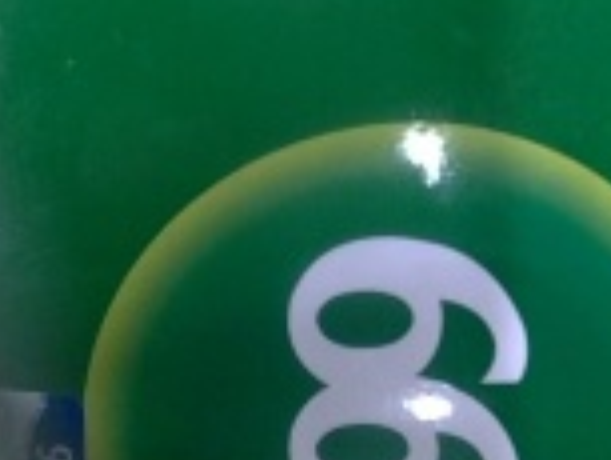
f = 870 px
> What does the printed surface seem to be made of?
Glossy cardboard or plastic
> I need the actual distance from point <589, 274> to point <205, 438>, not the on-screen one. Measure in inches.
1.4
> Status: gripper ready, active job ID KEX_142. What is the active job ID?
KEX_142
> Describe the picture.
A close-up of a glossy green printed surface shows part of a yellow-edged circle with large pale rounded characters inside, bright glare spots, and a small blue and grey patch at the lower left.
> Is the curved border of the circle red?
No, the curved border is yellow.
> Judging from the image, how far is point <385, 186> from the green box located at <409, 310>? Measure in inches.
0.4
> Determine the distance from point <473, 430> to point <273, 290>. Measure in inches.
0.8
> Report the point-to-point distance between point <253, 78> and point <417, 274>. Measure in inches.
0.8
